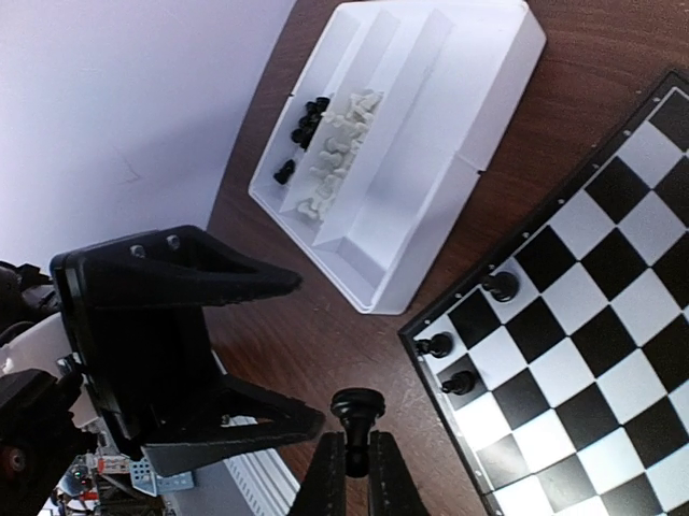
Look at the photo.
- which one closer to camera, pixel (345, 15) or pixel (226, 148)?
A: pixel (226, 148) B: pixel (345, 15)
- B
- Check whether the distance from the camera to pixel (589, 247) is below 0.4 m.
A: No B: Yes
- B
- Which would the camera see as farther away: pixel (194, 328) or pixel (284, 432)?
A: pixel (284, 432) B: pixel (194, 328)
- B
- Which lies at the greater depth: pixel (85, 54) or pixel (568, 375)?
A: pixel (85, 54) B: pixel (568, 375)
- A
